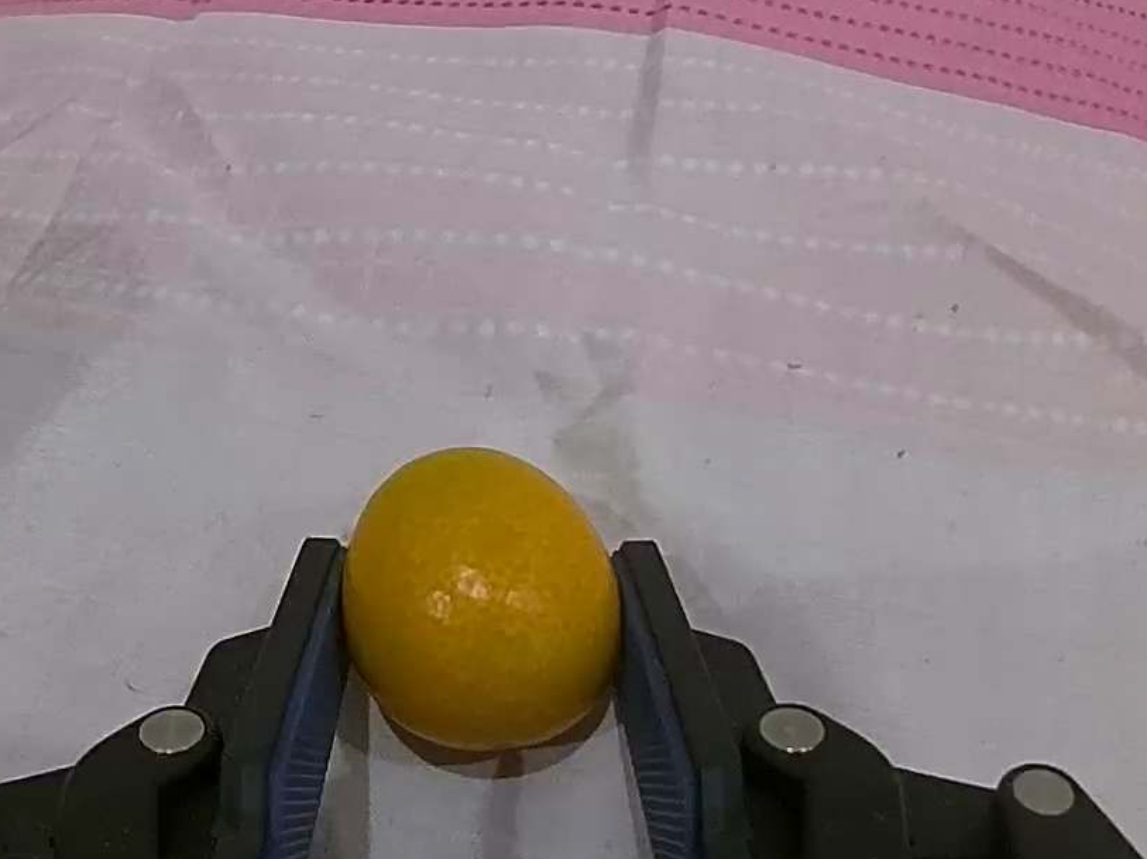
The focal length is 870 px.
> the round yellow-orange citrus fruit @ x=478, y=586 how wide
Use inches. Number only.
1.3
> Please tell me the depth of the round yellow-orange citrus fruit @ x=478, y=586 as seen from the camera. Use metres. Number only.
0.096
